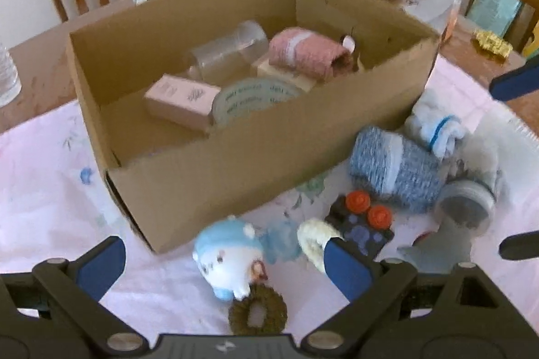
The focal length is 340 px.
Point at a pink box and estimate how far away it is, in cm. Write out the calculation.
Pixel: (181, 98)
Edges: (175, 122), (186, 78)
Apparent size = sqrt((186 - 175)**2 + (122 - 78)**2) = 45 px
Physical size ~ 4.7 cm
Depth = focal length * physical size / apparent size = 340 * 4.7 / 45 = 35.5 cm
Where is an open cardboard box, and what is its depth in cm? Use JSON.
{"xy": [252, 146], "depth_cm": 20.8}
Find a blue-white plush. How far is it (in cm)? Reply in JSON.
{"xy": [229, 258], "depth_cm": 20.7}
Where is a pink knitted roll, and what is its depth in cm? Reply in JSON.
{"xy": [304, 55], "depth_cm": 31.1}
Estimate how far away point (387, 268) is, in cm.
9.4
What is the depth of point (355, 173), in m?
0.265
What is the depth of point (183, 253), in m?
0.253
